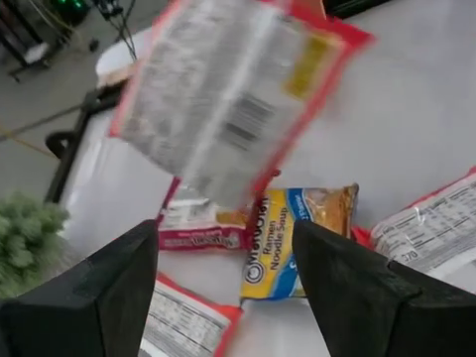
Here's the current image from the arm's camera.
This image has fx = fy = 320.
> Which side, left or right, should the arm veer to avoid clipping the green potted plant?
right
> To check whether a tray fits between them, you run a ruler from the packet at (242,64) toward the green potted plant. Which way in the picture does it point, left or right?
left
> If you crop this photo from the top edge downward, is the green potted plant the last of the two to be cut away, compared with the packet at (242,64)?
yes
> If the green potted plant is ranked as more distant from the camera than the packet at (242,64), is that ranking wrong or correct?
correct
> With +z pointing forward from the camera, does the packet at (242,64) have the greater z coordinate compared with the green potted plant?
no
